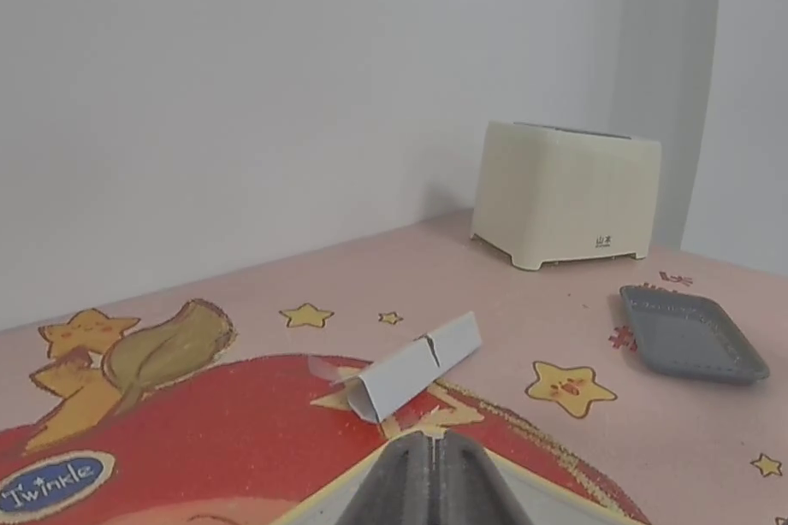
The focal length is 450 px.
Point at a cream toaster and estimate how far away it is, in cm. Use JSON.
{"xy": [563, 193], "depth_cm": 48.7}
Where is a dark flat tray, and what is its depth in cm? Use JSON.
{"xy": [691, 358], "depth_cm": 31.5}
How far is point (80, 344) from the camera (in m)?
0.252
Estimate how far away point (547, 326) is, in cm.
36.9
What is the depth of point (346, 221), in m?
0.523
